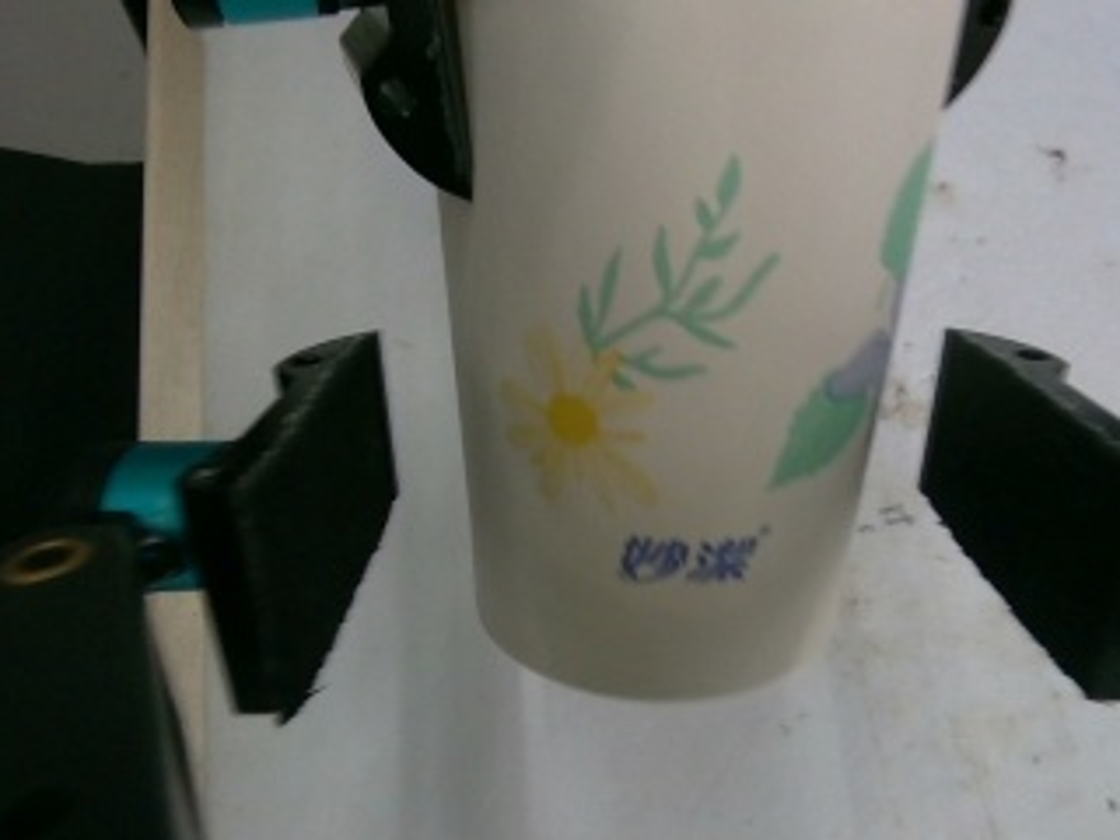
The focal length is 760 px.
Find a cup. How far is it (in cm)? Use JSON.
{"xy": [677, 243], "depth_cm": 7.1}
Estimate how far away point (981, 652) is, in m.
0.185
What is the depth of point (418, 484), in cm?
17.2
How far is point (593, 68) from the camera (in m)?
0.067
